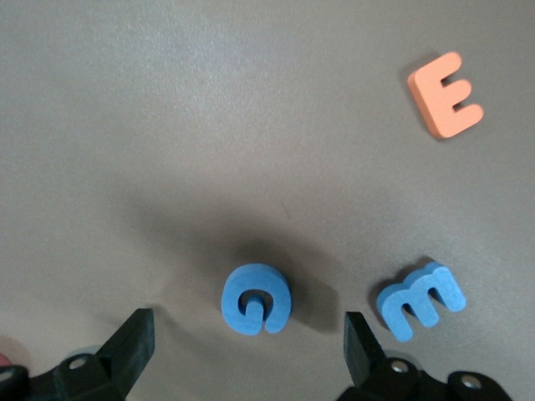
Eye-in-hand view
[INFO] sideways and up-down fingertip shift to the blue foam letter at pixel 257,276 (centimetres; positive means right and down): [0.5, -3.2]
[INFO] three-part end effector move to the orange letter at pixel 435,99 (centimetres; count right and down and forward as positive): [7.9, -10.8, -2.1]
